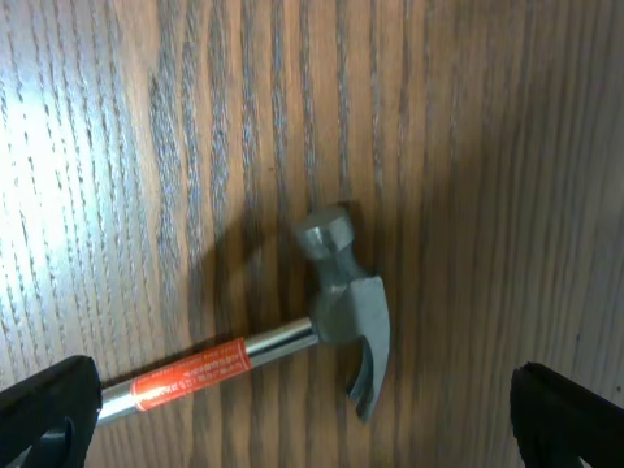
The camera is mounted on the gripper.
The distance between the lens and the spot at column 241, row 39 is 0.111 m.
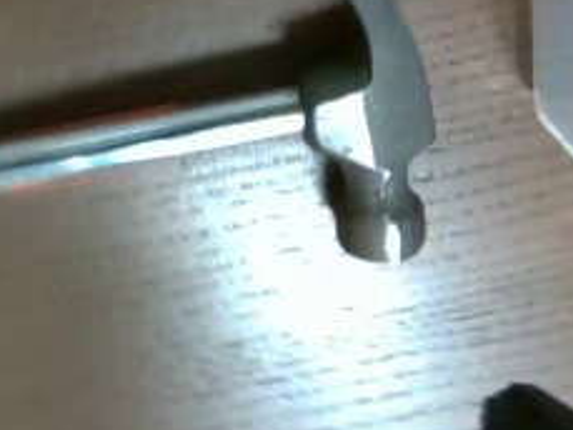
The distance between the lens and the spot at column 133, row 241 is 0.163 m.
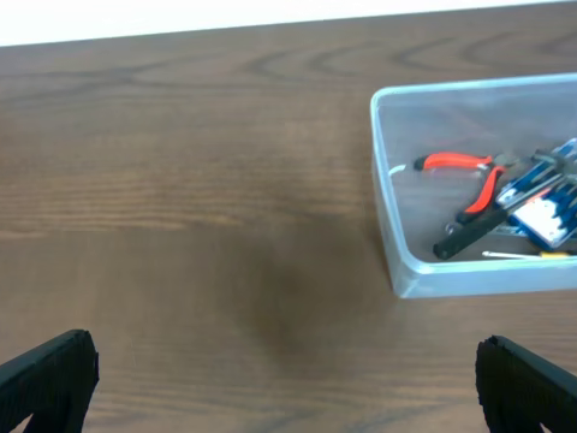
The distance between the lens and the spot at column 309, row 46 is 0.555 m.
